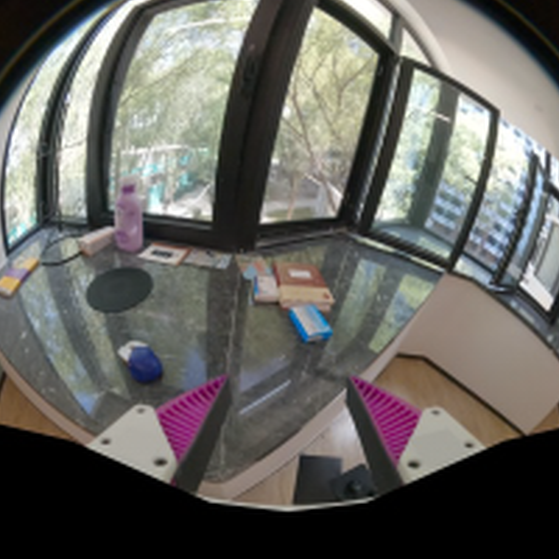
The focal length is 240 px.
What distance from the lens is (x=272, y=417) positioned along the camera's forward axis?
387mm

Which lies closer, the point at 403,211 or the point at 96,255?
the point at 96,255

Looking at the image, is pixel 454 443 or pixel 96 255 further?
pixel 96 255

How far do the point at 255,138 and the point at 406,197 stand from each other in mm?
893

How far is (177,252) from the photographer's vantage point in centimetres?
80.4

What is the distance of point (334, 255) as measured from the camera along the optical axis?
40.93 inches

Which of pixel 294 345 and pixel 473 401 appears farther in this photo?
pixel 473 401

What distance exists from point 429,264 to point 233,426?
53.12 inches

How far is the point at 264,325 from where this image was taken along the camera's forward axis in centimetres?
59.3

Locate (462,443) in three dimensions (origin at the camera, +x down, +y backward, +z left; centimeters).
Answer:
(6.4, -5.7, -7.2)

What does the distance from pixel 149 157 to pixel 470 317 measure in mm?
2171

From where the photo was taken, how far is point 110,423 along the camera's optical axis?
28.7cm

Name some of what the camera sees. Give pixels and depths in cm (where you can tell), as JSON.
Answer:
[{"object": "mouse", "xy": [141, 361], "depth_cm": 38.4}, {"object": "glass table", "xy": [60, 328]}, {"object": "pink bottle", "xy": [129, 211], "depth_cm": 69.2}]

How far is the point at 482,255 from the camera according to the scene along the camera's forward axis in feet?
4.346

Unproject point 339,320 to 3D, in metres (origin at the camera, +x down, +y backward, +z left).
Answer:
(0.113, -0.666, -0.168)

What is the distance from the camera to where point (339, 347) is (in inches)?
22.49

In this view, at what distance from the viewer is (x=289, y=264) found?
82.0 cm

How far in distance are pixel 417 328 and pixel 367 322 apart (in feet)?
4.565
